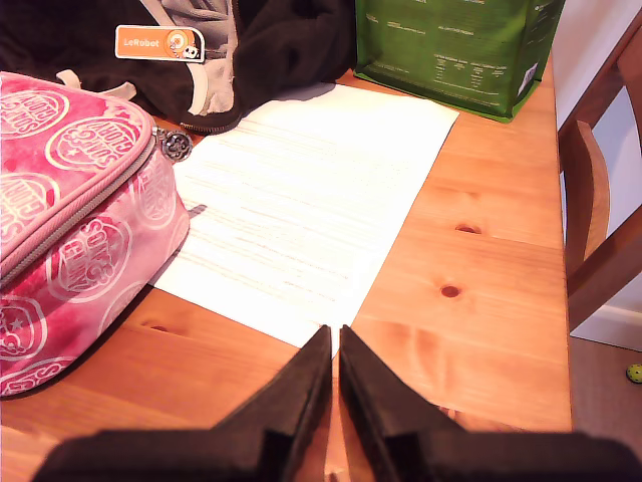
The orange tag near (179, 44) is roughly 4cm across.
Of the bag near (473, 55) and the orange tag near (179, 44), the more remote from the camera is the orange tag.
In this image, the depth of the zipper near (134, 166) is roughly 27cm.
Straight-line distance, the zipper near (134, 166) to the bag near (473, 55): 31cm.
